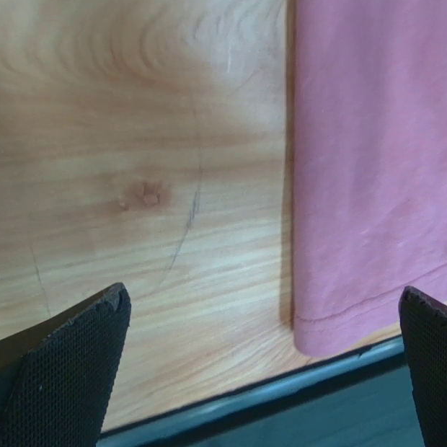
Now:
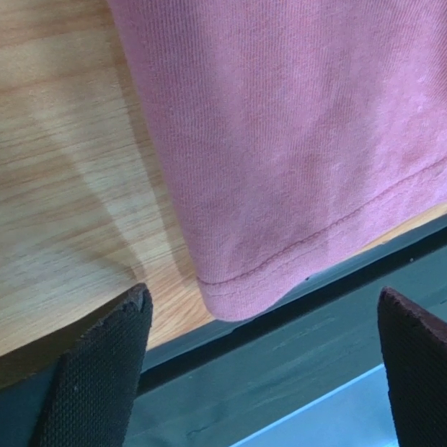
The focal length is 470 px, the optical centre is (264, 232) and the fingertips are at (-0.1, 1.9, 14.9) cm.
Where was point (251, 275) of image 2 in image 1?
[337, 317]
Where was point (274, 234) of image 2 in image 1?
[356, 289]
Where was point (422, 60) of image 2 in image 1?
out of view
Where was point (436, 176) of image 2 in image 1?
out of view
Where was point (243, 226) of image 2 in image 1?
[338, 277]
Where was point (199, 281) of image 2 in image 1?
[296, 322]
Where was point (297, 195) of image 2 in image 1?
[374, 261]
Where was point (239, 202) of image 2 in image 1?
[339, 258]
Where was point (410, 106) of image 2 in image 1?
out of view
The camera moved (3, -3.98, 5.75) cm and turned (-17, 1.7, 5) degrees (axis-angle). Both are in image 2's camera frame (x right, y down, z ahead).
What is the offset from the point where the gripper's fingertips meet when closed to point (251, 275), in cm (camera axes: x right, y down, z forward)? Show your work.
Match in image 1: (337, 317)
Lens distortion: small
Corrected for the turn = (337, 317) rotated by (17, -1.7, -5) degrees = (323, 170)
Shift in y = 170 − 275 = -105 px
Pixels from centre = 170 − 232 = -62 px
Depth = (focal length × move down − pixels from centre × move ahead) ÷ shift = (470 × (-3.98) − (-62) × 5.75) ÷ (-105) = (-1870.6 − (-356.5)) ÷ (-105) = -1514.1 ÷ (-105) = 14.4 cm
Right of the camera = (x − centre x) × depth ÷ focal length = (251 − 264) × 14.4 ÷ 470 = -0.4 cm
Down from the camera = (y − centre y) × depth ÷ focal length = (275 − 232) × 14.4 ÷ 470 = 1.3 cm
From the fingertips = (right, down, depth) − fingertips = (-0.4, 1.3, 14.4) − (-0.1, 1.9, 14.9) = (-0.3, -0.6, -0.5) cm
Between the fingers? yes
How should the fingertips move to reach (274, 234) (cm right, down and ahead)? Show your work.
Match in image 1: (356, 289)
Lens distortion: small
Corrected for the turn = (356, 289) rotated by (17, -1.7, -5) degrees = (341, 141)
Shift in y = 141 − 234 = -93 px
Pixels from centre = 141 − 232 = -91 px
Depth = (focal length × move down − pixels from centre × move ahead) ÷ shift = (470 × (-3.98) − (-91) × 5.75) ÷ (-93) = (-1870.6 − (-523.25)) ÷ (-93) = -1347.35 ÷ (-93) = 14.5 cm
Right of the camera = (x − centre x) × depth ÷ focal length = (274 − 264) × 14.5 ÷ 470 = 0.3 cm
Down from the camera = (y − centre y) × depth ÷ focal length = (234 − 232) × 14.5 ÷ 470 = 0.1 cm
From the fingertips = (right, down, depth) − fingertips = (0.3, 0.1, 14.5) − (-0.1, 1.9, 14.9) = (0.4, -1.8, -0.4) cm
Between the fingers? maybe
